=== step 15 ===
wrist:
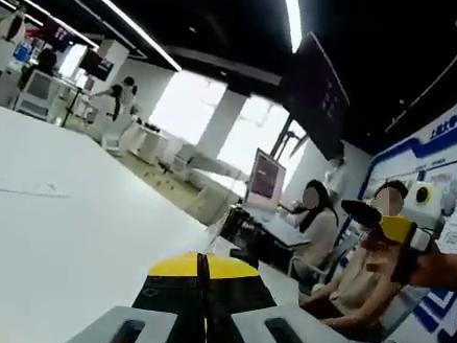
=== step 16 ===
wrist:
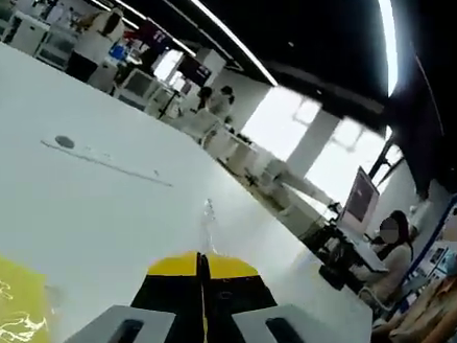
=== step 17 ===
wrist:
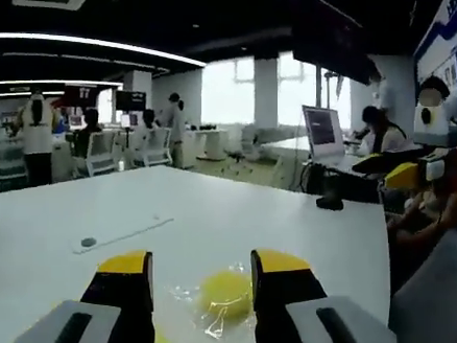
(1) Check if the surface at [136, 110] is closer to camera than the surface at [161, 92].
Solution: Yes
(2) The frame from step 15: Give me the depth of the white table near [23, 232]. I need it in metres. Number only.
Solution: 0.214
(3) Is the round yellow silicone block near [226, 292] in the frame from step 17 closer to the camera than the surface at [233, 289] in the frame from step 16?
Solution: No
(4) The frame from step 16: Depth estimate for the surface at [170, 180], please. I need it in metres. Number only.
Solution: 0.489
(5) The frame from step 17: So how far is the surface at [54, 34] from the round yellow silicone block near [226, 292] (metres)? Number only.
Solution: 4.217
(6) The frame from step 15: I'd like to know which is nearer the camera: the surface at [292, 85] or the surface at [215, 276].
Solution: surface at [215, 276]
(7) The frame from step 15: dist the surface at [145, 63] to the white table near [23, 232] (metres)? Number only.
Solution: 6.712
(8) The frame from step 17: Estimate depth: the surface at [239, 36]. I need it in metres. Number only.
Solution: 3.997
